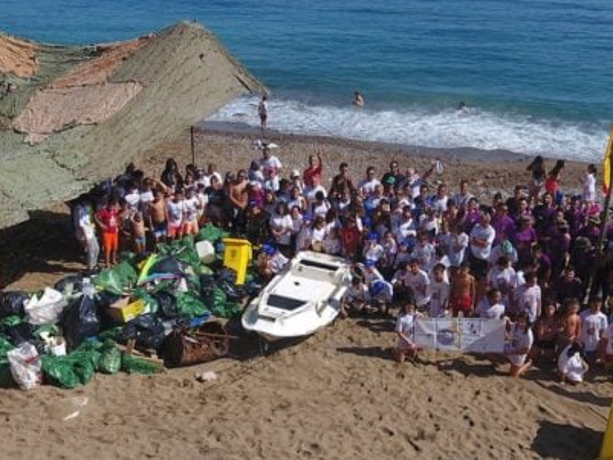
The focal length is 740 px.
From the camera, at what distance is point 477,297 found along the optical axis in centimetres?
1174

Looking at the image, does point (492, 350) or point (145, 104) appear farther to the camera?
point (145, 104)

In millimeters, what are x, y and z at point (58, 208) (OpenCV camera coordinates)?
(-5700, -493, 17439)

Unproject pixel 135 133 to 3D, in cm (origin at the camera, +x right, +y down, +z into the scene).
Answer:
(-301, -170, 1327)

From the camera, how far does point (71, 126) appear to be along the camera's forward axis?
1380 cm

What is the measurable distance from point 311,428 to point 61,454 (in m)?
3.03

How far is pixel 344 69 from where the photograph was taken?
122 feet

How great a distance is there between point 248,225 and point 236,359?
4.11m

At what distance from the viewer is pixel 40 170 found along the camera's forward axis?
1248 centimetres

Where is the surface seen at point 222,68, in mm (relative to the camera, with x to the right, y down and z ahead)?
(-1663, -3217, 14863)

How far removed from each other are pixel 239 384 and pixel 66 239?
6718 mm

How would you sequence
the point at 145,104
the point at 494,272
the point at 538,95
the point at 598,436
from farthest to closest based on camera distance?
the point at 538,95
the point at 145,104
the point at 494,272
the point at 598,436

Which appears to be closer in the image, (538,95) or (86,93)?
(86,93)

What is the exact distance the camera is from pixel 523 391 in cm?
1030

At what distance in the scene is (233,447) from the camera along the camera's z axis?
9.15m

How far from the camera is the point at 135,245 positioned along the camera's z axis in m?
14.2

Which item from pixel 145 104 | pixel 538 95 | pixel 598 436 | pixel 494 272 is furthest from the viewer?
pixel 538 95

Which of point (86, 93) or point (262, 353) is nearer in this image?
point (262, 353)

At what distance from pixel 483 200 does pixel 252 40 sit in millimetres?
27361

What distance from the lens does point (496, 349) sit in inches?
427

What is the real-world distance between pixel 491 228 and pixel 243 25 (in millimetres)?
38623

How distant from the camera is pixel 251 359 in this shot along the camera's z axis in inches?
445

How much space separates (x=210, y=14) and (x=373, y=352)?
4494 centimetres
